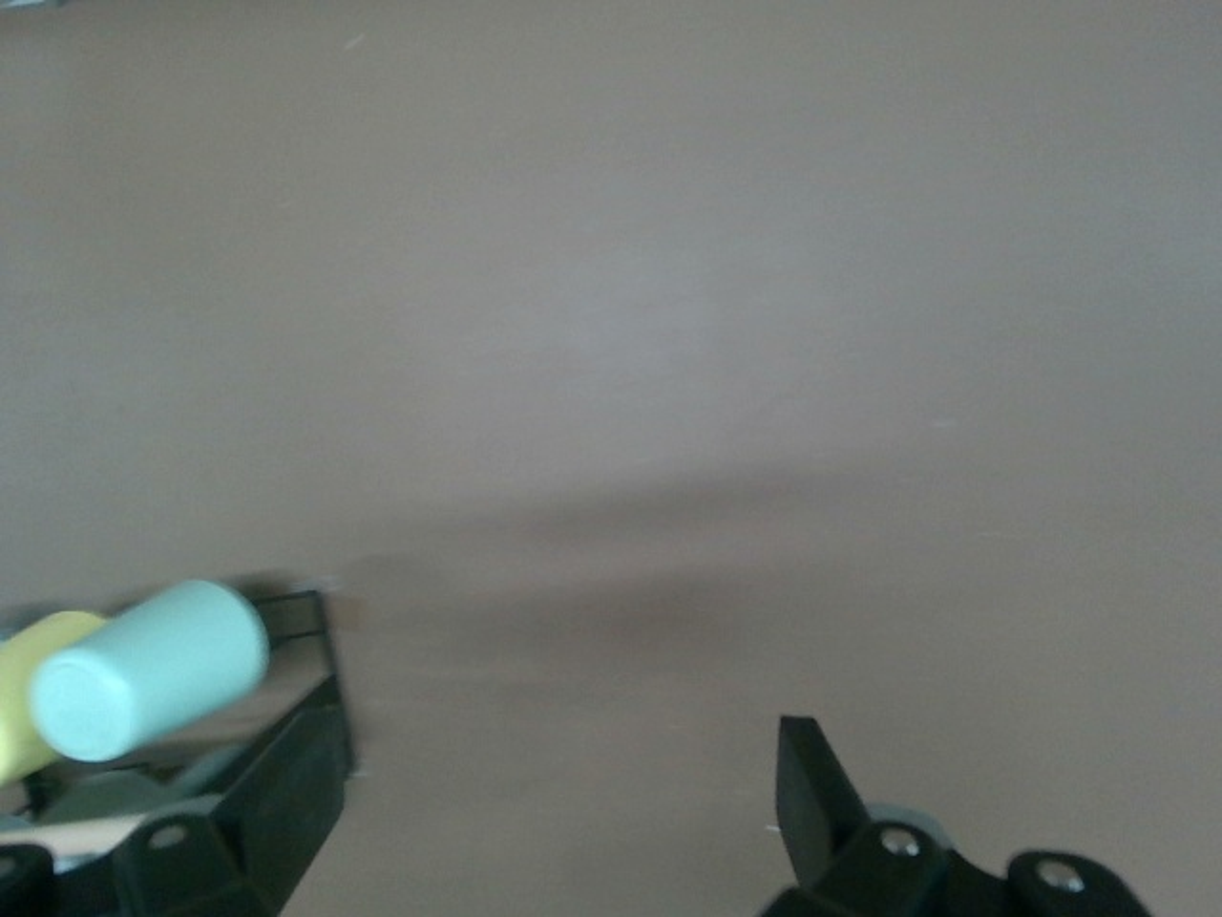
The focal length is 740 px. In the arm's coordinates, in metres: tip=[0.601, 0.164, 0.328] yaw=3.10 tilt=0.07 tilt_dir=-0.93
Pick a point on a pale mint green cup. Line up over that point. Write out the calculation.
Pale mint green cup: at (180, 654)
Where the gripper would land: (617, 519)
Offset right in the image ≈ -0.223 m
Offset up in the image ≈ -0.050 m
Image right, in the arm's axes = (cos(yaw), sin(yaw)) = (cos(3.10), sin(3.10)) = (-0.999, 0.042)
Image up, in the arm's axes = (-sin(yaw), cos(yaw)) = (-0.042, -0.999)
Move = offset right * image right + offset up * image up = -0.223 * (-0.999, 0.042) + (-0.050) * (-0.042, -0.999) = (0.225, 0.041) m
Goal = tip + move = (0.601, 0.164) + (0.225, 0.041) = (0.826, 0.205) m
Distance to move = sqrt(0.225^2 + 0.041^2) = 0.229 m
Lined up already (within 0.02 m)? 0.229 >= 0.02, so no
